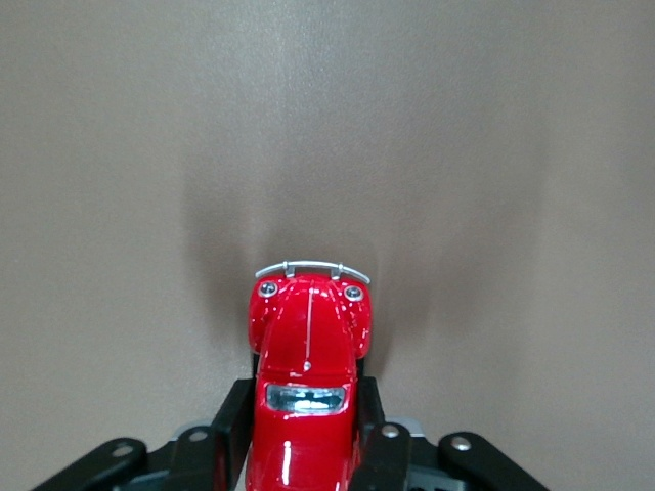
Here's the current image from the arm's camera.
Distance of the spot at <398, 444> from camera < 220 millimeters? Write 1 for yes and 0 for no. 1
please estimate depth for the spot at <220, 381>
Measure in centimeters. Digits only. 16.8
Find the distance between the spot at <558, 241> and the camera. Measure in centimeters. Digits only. 15.9
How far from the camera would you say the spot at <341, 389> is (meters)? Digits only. 0.128
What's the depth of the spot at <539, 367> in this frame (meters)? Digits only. 0.167
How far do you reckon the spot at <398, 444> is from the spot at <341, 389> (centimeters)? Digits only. 2.5
